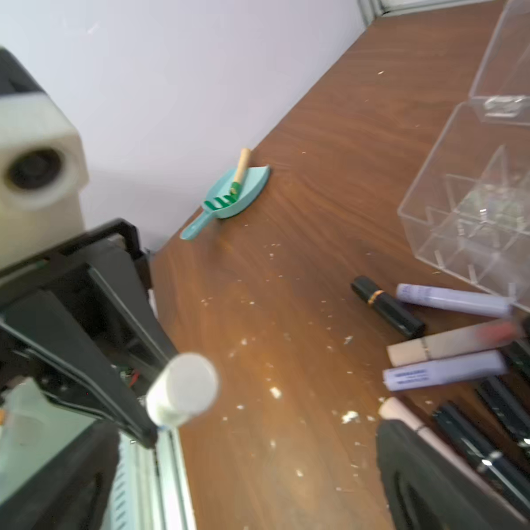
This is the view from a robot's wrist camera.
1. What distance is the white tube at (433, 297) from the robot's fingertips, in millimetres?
~253 mm
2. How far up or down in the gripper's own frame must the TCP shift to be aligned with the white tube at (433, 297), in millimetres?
57 mm down
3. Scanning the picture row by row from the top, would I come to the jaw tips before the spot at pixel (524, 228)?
no
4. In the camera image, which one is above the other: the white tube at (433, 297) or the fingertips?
the white tube at (433, 297)
